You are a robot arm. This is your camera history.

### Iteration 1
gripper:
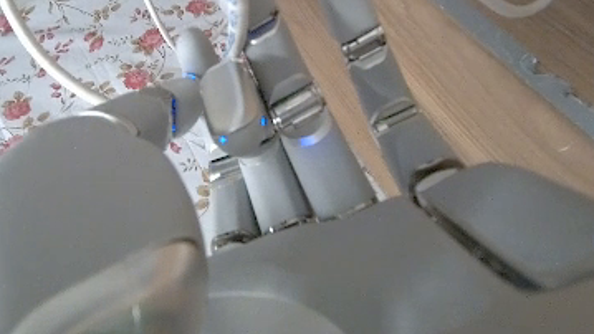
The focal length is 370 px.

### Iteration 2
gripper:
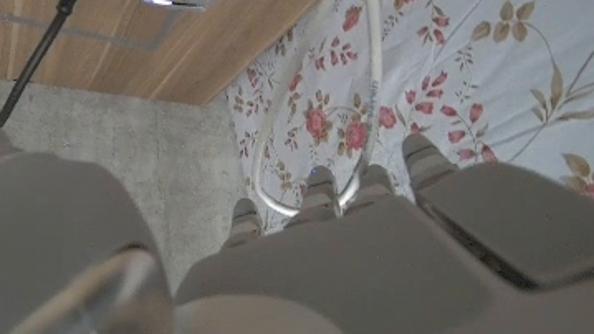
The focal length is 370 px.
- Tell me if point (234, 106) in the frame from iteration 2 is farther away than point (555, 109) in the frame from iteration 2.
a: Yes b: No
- a: Yes
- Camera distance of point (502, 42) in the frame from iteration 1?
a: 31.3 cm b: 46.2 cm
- a: 31.3 cm
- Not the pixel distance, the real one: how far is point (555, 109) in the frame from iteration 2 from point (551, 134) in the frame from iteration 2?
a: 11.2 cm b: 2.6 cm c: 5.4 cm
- b: 2.6 cm
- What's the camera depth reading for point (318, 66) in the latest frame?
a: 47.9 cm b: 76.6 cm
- b: 76.6 cm
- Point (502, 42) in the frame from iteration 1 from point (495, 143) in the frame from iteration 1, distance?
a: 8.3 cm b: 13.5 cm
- a: 8.3 cm
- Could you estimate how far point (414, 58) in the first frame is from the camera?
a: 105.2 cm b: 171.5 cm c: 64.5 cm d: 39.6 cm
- d: 39.6 cm
